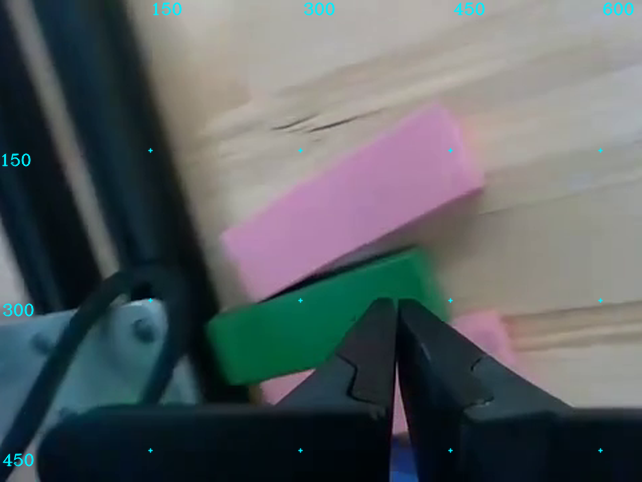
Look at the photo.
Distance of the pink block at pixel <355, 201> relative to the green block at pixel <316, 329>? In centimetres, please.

approximately 4.1 centimeters

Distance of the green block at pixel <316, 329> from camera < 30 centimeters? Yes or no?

yes

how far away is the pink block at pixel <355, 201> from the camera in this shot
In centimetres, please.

approximately 12.2 centimeters

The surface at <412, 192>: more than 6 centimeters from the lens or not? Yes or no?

yes

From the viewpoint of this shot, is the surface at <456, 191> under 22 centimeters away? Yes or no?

yes

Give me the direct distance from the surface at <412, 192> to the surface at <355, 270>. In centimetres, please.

approximately 2.8 centimeters

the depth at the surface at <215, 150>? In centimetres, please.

approximately 15.3 centimeters

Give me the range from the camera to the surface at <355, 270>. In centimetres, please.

approximately 12.5 centimeters

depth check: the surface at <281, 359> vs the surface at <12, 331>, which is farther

the surface at <12, 331>

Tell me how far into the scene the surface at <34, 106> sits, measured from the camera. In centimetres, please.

approximately 17.3 centimeters

